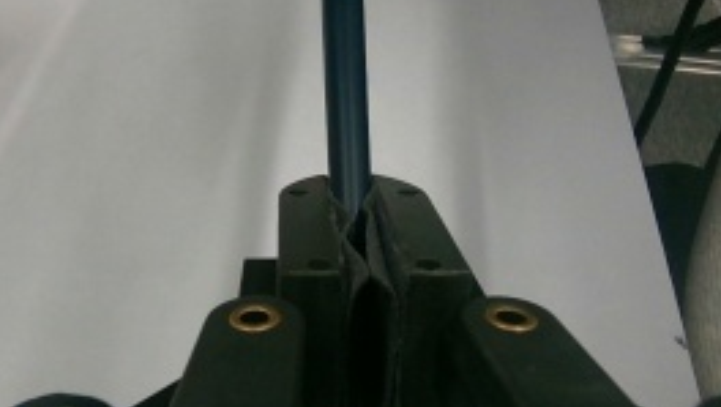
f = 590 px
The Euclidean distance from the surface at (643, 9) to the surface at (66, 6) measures 1454 mm.
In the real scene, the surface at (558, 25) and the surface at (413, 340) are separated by 219 mm, point to point.
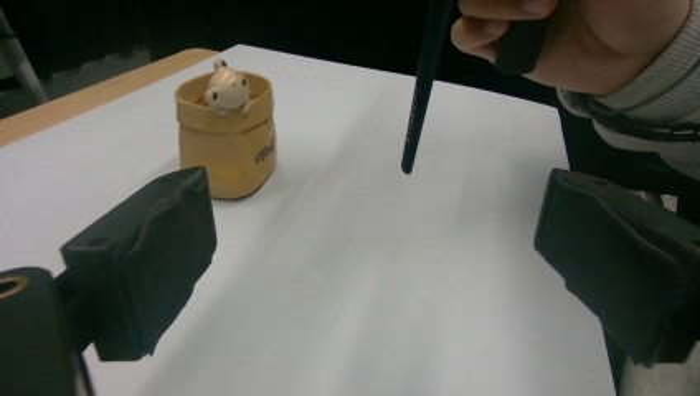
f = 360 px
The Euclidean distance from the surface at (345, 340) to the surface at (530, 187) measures 237 mm.
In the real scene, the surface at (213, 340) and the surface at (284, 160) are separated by 185 mm, point to point.
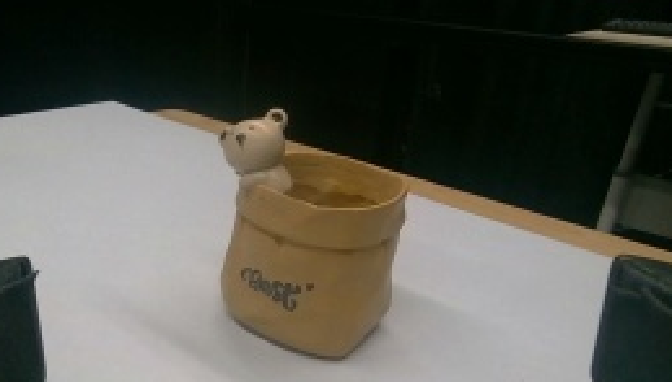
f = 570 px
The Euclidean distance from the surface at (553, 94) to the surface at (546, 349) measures 1849 mm.
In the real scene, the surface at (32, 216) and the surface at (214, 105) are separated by 1277 mm, point to point.
